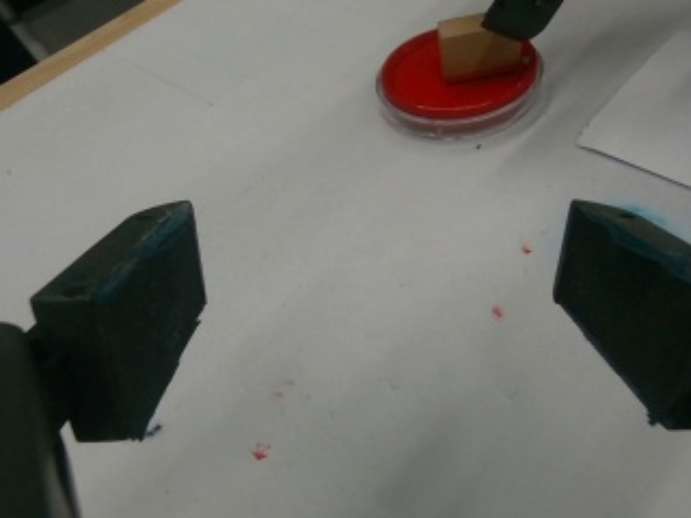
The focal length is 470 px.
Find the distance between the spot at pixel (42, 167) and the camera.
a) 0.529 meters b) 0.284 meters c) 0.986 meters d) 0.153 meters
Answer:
b
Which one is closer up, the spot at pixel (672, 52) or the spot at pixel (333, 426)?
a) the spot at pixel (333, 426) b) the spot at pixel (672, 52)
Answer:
a
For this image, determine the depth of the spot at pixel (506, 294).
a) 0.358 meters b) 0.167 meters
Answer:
b
